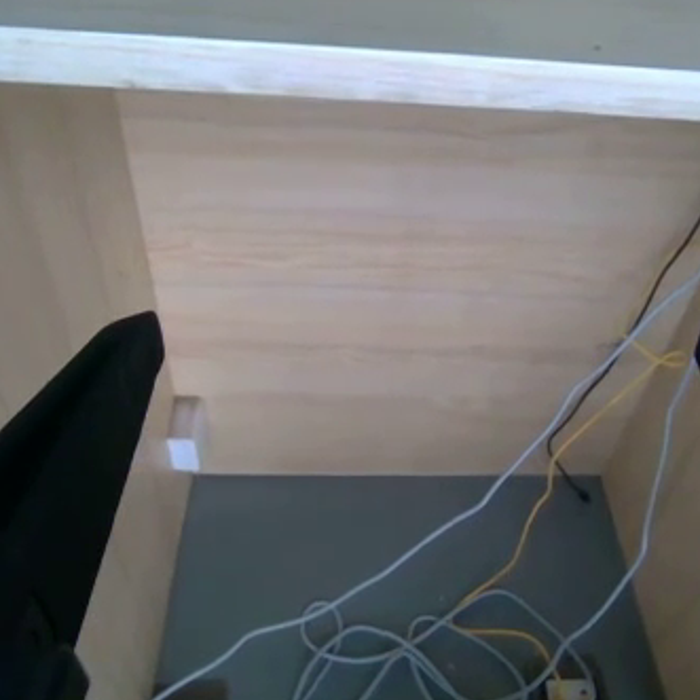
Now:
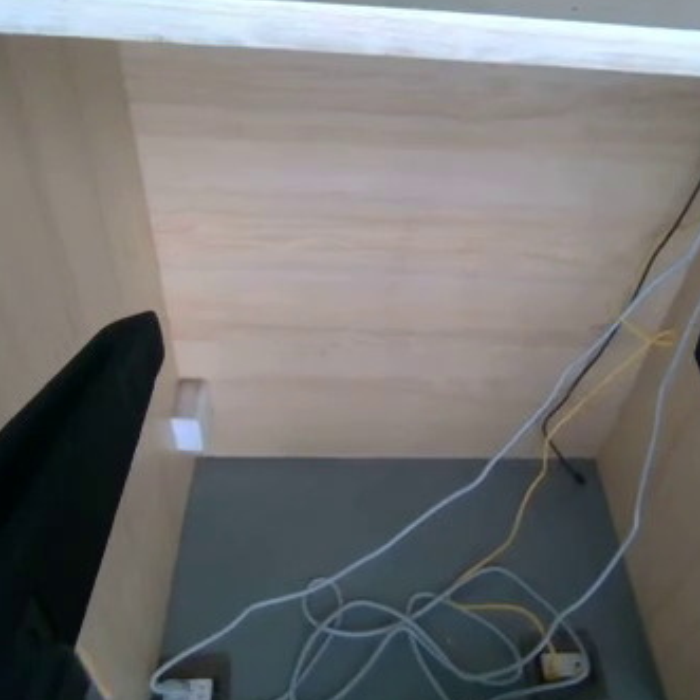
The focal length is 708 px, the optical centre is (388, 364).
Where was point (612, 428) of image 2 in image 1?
[618, 446]
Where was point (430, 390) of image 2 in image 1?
[432, 408]
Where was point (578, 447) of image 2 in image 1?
[583, 464]
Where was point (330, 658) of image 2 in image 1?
[330, 685]
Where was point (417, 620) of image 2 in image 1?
[418, 645]
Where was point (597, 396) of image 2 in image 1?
[603, 414]
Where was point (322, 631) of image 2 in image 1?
[321, 657]
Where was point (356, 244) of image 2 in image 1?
[356, 262]
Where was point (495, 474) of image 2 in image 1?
[500, 495]
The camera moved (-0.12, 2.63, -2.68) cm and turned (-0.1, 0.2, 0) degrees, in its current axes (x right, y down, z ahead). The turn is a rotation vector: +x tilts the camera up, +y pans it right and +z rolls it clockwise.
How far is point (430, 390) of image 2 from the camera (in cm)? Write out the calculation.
In image 1: (432, 408)
Lens distortion: small
With the camera's turn undone = (432, 408) rotated by (0.1, -0.2, 0) degrees = (430, 407)
Shift in y = 407 - 390 = 17 px
Pixels from centre = 407 - 364 = 43 px
Depth = (focal length * move down - pixels from centre * move ahead) / shift = (708 * 2.63 - 43 * (-2.68)) / 17 = (1862.04 - (-115.24)) / 17 = 1977.28 / 17 = 116.3 cm
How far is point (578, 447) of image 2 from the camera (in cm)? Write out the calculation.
In image 1: (583, 464)
Lens distortion: small
With the camera's turn undone = (583, 464) rotated by (0.1, -0.2, 0) degrees = (580, 463)
Shift in y = 463 - 447 = 16 px
Pixels from centre = 463 - 364 = 99 px
Depth = (focal length * move down - pixels from centre * move ahead) / shift = (708 * 2.63 - 99 * (-2.68)) / 16 = (1862.04 - (-265.32)) / 16 = 2127.36 / 16 = 133.0 cm
